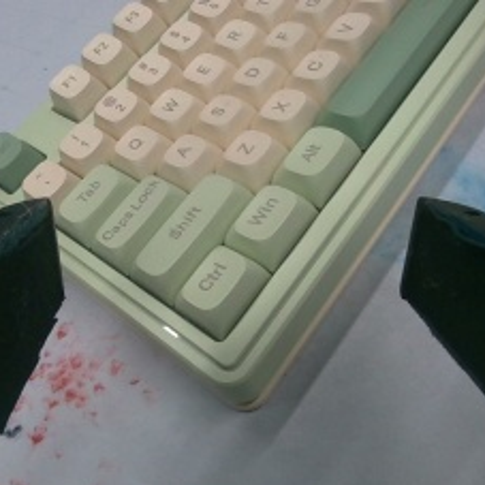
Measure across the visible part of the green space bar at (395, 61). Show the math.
True size ~ 1.7 cm
Opposite edges: (374, 45), (417, 77)
Size in the image = sqrt((417 - 374)**2 + (77 - 45)**2) = 54 px
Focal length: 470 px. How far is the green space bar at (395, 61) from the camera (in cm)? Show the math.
Distance = focal length * true size / size in the image = 470 * 1.7 / 54 = 14.8 cm
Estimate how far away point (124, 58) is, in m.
0.183
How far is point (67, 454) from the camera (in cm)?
14.4
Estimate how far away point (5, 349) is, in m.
0.079
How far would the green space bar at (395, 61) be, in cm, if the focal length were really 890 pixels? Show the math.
Distance = focal length * true size / size in the image = 890 * 1.7 / 54 = 28.0 cm
